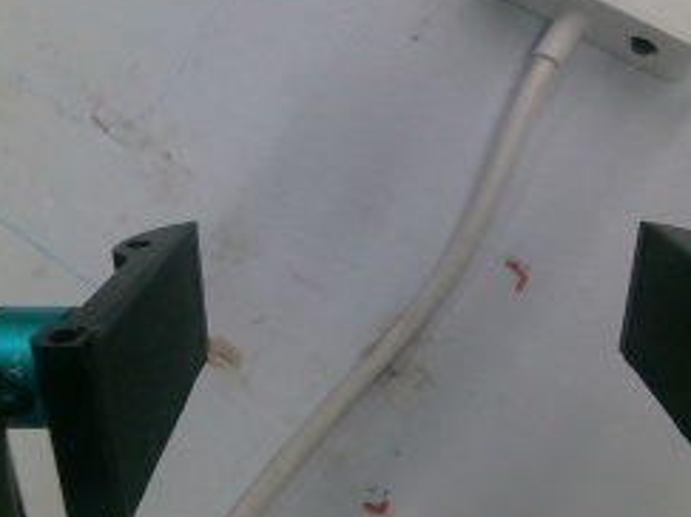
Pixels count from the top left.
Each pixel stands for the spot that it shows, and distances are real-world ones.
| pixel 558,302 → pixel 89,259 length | 7.0 inches |
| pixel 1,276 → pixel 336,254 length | 5.5 inches |
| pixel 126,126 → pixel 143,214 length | 1.4 inches |
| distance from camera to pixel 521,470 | 8.2 inches |
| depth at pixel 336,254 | 8.9 inches |
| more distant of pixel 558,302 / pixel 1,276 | Pixel 1,276 |
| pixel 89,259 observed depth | 9.7 inches |
